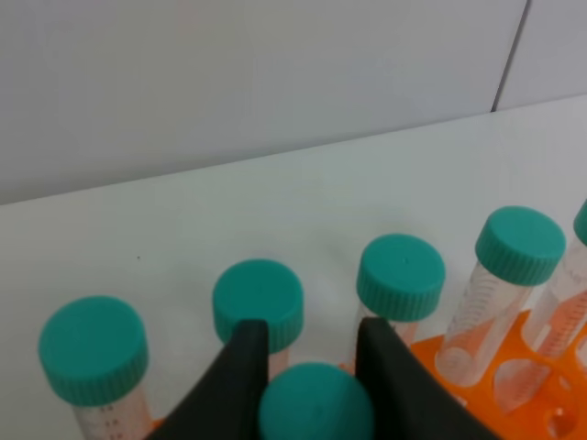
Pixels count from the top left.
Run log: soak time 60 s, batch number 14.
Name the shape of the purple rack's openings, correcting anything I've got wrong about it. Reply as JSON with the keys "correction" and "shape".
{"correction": "The rack is orange, not purple.", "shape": "round"}
Say the depth of the test tube seen at (316, 405). A rough figure will do.
10 cm
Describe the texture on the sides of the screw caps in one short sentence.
The sides of the caps have fine vertical ridges.
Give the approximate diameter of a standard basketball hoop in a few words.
About 46 cm (18 inches)
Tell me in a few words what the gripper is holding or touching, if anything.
Apparently a tube's green cap
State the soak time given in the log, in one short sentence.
The soak time is 60 s.
